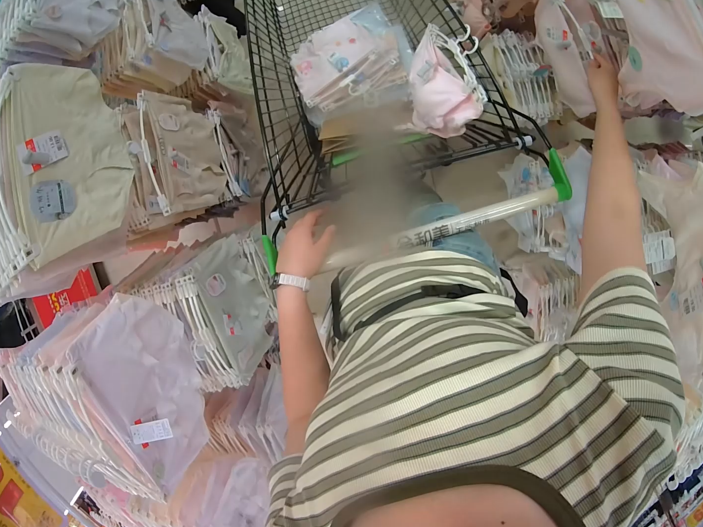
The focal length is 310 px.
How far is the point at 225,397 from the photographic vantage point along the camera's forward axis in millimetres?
786

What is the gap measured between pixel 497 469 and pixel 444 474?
34 millimetres

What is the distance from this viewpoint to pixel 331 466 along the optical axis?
203mm

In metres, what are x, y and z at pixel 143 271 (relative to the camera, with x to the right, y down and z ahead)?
(-0.542, 0.026, 0.657)

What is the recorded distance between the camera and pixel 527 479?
0.12 meters

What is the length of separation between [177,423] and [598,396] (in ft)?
1.89

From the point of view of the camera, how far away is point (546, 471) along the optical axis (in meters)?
0.12

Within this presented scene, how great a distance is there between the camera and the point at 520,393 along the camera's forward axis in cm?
17.0

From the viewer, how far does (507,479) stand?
5.04 inches

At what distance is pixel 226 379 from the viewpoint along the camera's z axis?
0.61 meters

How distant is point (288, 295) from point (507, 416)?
0.33 m

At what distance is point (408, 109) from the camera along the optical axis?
65.0 centimetres

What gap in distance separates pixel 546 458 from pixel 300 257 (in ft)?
1.28

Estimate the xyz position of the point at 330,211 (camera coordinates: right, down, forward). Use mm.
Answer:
(-89, -214, 1237)

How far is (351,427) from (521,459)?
13.5 cm

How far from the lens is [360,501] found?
161mm

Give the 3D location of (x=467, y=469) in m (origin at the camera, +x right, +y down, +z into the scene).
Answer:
(0.069, 0.129, 0.147)

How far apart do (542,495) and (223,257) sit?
28.13 inches
